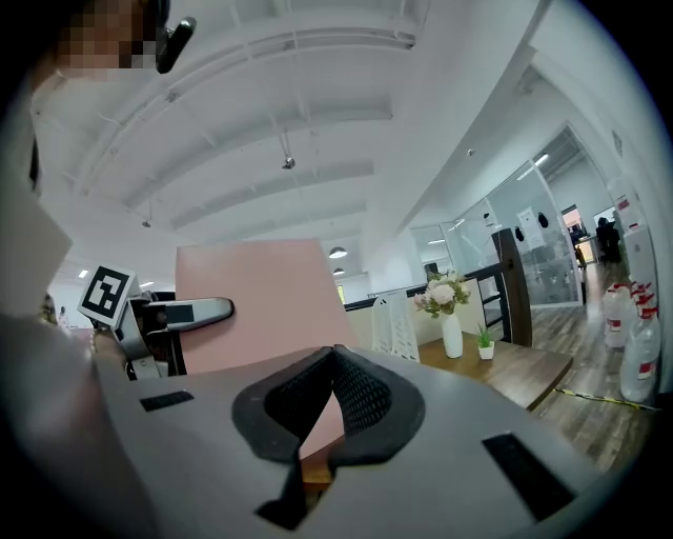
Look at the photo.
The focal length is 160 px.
estimated 3D distance, pixel [277, 324] to pixel [226, 224]	4.79 m
pixel [277, 324] depth	0.19 m
pixel [469, 159] depth value	2.28 m
lens-to-pixel [338, 143] distance	2.40 m
camera range to pixel [396, 247]	3.69 m
